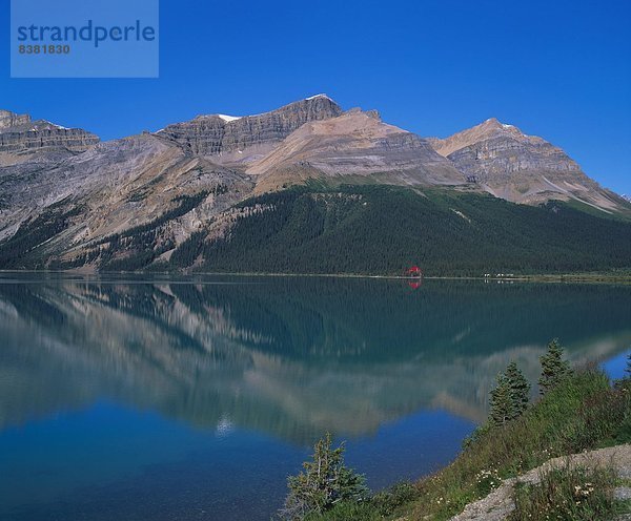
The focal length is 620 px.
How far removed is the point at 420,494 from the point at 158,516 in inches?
469

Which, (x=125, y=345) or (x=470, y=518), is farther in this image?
(x=125, y=345)

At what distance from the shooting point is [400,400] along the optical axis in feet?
162

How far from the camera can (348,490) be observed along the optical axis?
2141 cm

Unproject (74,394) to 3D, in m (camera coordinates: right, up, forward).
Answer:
(-19.21, -10.67, 49.62)

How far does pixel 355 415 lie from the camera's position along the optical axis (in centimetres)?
4378

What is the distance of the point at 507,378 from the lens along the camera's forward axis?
36250mm

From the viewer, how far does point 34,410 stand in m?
43.4

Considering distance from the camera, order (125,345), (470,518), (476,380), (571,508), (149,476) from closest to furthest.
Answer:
1. (571,508)
2. (470,518)
3. (149,476)
4. (476,380)
5. (125,345)

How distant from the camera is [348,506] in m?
18.6

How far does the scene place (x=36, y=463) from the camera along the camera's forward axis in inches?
1268

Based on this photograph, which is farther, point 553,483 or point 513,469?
point 513,469

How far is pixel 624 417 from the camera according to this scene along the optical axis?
15805mm

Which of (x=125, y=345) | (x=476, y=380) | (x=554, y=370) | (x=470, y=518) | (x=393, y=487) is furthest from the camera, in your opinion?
(x=125, y=345)

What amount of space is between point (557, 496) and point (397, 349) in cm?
6418

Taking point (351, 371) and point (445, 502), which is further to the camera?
point (351, 371)

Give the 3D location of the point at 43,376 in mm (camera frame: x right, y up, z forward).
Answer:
(-24066, -10287, 55188)

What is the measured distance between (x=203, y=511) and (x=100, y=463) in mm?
9057

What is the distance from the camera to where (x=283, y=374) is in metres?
60.1

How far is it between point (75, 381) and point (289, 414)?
22087 mm

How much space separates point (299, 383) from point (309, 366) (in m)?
9.20

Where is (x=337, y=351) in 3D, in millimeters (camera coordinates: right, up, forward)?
(2546, -10743, 73625)

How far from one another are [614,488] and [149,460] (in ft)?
88.5
